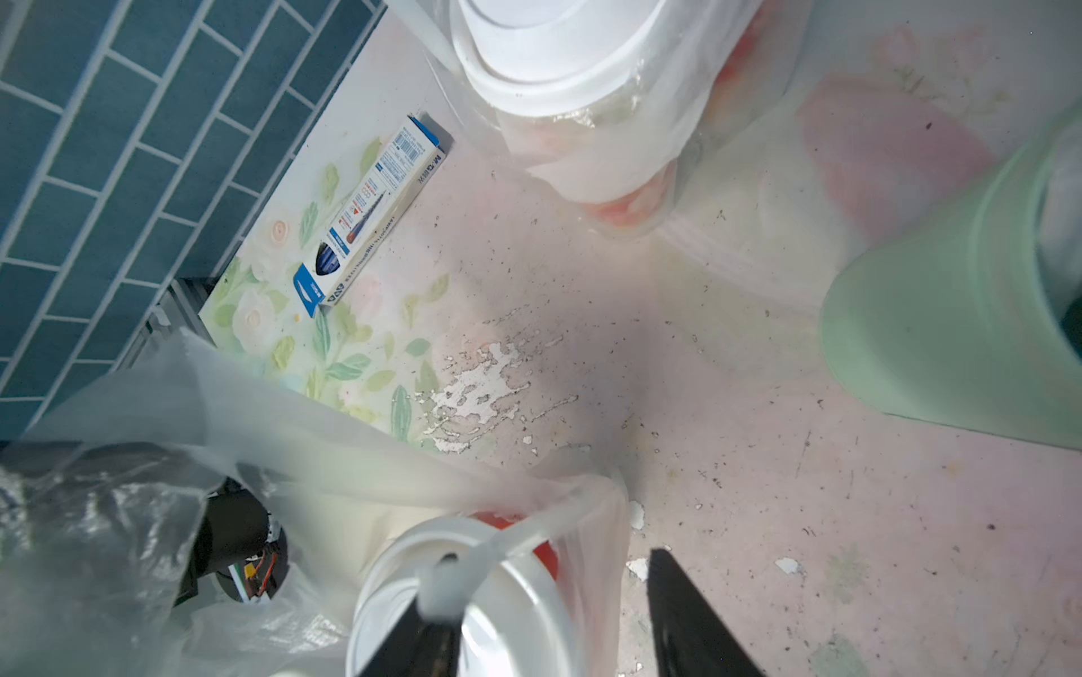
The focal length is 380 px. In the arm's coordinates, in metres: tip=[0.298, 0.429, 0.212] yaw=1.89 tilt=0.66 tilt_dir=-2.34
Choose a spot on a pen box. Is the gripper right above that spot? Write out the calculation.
Pen box: at (368, 218)
Spot straight below the gripper: (638, 455)
Error right in the image ≈ -0.245 m
Error up in the image ≈ 0.194 m
Image right, in the arm's axes = (cos(yaw), sin(yaw)) = (cos(1.89), sin(1.89)) = (-0.314, 0.949)
Image up, in the arm's axes = (-sin(yaw), cos(yaw)) = (-0.949, -0.314)
Move = error right · image right + error up · image up = -0.245 · (-0.314, 0.949) + 0.194 · (-0.949, -0.314) = (-0.107, -0.293) m
New position = tip + move = (0.298, 0.429) + (-0.107, -0.293) = (0.191, 0.136) m
Distance to move = √((-0.107)² + (-0.293)²) = 0.312 m
Lined up (within 0.02 m)? 0.312 ≥ 0.02, so no
